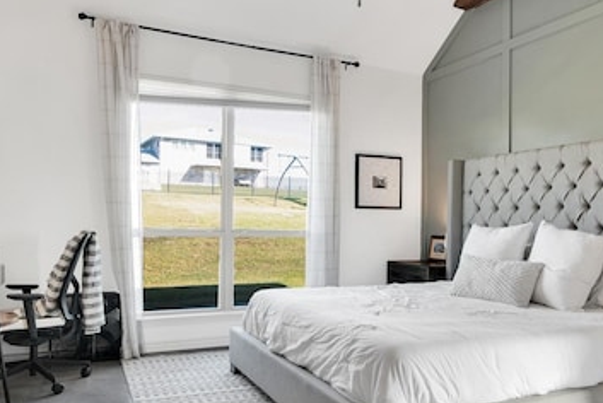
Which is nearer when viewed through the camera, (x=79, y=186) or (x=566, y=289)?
(x=566, y=289)

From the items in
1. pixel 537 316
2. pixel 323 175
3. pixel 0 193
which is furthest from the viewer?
pixel 323 175

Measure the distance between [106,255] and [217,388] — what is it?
5.31 ft

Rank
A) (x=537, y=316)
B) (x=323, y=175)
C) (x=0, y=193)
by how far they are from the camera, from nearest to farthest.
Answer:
(x=537, y=316), (x=0, y=193), (x=323, y=175)

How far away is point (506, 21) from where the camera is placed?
4730 millimetres

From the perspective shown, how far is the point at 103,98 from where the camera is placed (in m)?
4.67

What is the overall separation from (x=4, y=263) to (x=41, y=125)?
3.70 ft

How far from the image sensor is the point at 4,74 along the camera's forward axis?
452cm

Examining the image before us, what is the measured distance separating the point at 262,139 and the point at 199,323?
1847 mm

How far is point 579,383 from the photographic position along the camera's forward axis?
2537mm

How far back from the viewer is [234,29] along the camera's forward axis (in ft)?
16.6

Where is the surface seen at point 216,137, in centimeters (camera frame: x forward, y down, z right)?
(528, -60, -79)

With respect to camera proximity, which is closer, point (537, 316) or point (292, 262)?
point (537, 316)

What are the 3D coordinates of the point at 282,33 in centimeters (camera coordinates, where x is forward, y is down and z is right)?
(519, -158, -16)

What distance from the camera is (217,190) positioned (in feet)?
17.3

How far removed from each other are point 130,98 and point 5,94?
2.97 ft

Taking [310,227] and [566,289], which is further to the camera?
[310,227]

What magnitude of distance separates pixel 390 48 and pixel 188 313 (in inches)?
129

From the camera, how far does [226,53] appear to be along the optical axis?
202 inches

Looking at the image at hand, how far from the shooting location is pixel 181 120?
5206mm

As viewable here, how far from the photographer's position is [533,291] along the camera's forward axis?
11.0ft

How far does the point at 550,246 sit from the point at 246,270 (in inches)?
114

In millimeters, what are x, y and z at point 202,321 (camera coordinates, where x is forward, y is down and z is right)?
(5050, 1102, -886)
